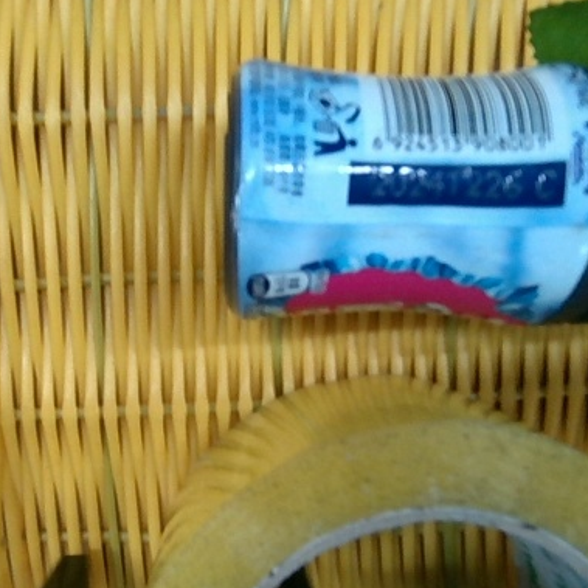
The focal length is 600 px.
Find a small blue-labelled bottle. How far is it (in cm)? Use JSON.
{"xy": [534, 194], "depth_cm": 9.7}
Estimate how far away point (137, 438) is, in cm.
15.2
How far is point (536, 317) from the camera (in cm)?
11.2
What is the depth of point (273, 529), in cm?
10.6
